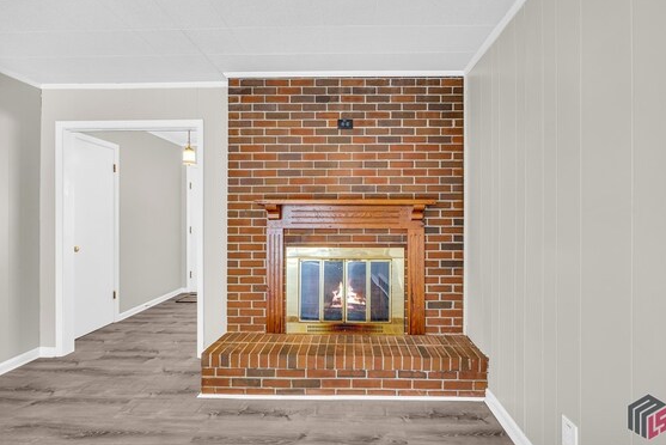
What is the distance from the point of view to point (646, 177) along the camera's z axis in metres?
1.23

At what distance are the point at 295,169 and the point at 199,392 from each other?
5.60 feet

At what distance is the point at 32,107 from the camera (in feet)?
11.6

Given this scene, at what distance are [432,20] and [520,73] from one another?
0.60 m

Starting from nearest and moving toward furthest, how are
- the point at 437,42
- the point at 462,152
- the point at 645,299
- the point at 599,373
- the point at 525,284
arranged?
the point at 645,299 < the point at 599,373 < the point at 525,284 < the point at 437,42 < the point at 462,152

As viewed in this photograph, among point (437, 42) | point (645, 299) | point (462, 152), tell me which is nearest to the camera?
point (645, 299)

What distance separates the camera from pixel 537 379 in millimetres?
1986

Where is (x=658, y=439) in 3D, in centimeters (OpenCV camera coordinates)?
(93, 62, 121)

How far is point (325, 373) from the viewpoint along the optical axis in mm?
2795

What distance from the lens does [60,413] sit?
2.63m

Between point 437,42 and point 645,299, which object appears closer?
point 645,299

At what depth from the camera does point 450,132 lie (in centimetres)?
323

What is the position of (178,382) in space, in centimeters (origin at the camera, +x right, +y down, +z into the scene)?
(-108, 112, 307)

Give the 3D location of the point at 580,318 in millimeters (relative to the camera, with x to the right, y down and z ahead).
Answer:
(934, 363, 1599)

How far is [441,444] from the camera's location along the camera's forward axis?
2.23 metres

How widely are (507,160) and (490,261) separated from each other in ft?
2.17

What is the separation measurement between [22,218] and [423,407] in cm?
333

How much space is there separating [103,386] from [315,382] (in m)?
1.48

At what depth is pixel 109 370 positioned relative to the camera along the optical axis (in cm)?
331

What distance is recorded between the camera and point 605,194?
1430 mm

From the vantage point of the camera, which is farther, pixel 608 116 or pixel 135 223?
pixel 135 223

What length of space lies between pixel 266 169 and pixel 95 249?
2.33m
